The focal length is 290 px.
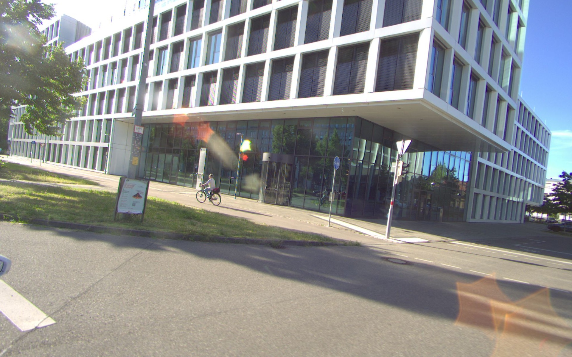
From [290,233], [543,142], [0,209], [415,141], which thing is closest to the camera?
[0,209]

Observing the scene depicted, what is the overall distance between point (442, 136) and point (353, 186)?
28.0 ft

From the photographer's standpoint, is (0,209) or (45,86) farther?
(45,86)

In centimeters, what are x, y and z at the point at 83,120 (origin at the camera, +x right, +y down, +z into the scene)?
(-2810, -877, 4062)

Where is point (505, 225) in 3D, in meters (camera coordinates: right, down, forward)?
(27.16, 4.66, 36.57)

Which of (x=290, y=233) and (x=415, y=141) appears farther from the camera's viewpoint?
(x=415, y=141)

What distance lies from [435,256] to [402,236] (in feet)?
13.6

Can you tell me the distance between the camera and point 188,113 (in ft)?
85.7

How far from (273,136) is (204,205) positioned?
22.4 meters

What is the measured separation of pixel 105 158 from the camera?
1429 inches

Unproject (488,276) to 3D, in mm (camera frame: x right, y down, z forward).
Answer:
(5009, 2167, 7336)

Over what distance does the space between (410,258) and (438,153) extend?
71.9 ft

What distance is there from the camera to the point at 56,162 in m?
46.5

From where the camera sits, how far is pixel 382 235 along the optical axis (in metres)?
13.4

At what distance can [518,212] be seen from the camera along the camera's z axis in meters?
46.9

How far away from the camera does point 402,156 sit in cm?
1281

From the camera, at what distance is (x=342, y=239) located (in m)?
10.7

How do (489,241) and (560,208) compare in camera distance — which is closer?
(489,241)

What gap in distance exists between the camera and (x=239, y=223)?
1080cm

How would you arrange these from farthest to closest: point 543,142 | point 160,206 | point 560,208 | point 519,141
point 543,142
point 519,141
point 560,208
point 160,206

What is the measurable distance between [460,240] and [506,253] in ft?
11.5

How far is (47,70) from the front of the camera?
16.1 metres

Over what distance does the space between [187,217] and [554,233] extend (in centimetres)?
4283
